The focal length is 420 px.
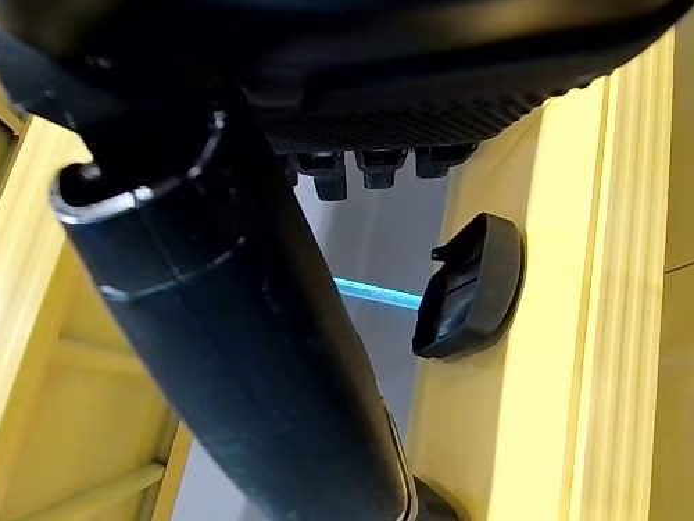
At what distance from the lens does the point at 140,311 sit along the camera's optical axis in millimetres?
60

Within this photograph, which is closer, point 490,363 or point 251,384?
point 251,384

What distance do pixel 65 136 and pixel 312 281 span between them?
1.055ft

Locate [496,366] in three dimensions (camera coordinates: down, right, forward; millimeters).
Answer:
(108, 153, 424)

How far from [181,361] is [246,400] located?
0.012 metres

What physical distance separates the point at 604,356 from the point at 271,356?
288mm

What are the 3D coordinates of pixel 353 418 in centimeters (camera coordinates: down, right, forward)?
(3.0, 0.1, 7.8)

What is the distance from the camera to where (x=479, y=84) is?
2.49 inches

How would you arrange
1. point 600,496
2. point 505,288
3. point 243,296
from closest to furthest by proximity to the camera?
point 243,296
point 600,496
point 505,288

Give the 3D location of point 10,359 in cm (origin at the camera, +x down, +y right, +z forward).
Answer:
(6.1, -21.0, 25.1)

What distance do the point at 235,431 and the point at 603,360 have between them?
0.286m

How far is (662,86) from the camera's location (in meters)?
0.375

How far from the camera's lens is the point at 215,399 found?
0.066 metres

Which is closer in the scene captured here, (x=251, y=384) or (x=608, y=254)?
(x=251, y=384)

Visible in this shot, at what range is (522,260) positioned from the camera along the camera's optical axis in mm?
430

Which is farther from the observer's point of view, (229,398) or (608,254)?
(608,254)

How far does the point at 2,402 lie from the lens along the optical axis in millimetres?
242

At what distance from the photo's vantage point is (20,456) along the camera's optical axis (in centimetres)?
26.6

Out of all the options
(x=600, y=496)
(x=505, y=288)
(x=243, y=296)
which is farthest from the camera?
(x=505, y=288)

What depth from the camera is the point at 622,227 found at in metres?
0.319

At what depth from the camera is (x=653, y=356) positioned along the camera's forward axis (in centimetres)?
28.3

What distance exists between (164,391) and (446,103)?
65 mm
